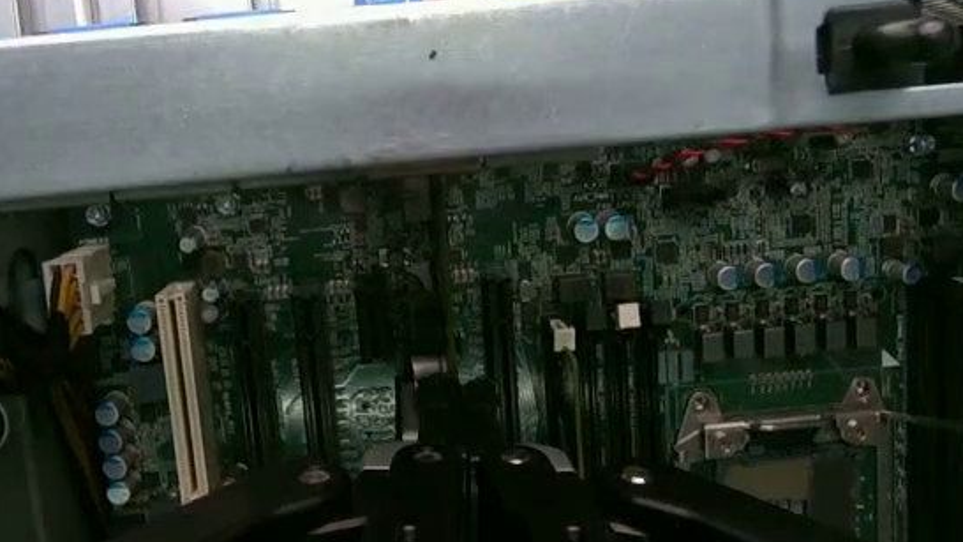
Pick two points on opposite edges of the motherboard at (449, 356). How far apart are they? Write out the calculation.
True span ≈ 27.2 cm
Opposite edges: (99, 373), (906, 335)
Apparent span = √((906 − 99)² + (373 − 335)²) = 808 px
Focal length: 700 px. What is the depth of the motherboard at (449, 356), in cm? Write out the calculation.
Distance from the camera = focal length × true span / apparent span = 700 × 27.2 / 808 = 23.6 cm
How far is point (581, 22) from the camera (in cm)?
7.3
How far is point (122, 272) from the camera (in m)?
0.225
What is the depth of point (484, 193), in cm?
22.6
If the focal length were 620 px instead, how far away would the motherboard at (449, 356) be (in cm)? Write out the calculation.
Distance from the camera = focal length × true span / apparent span = 620 × 27.2 / 808 = 20.9 cm
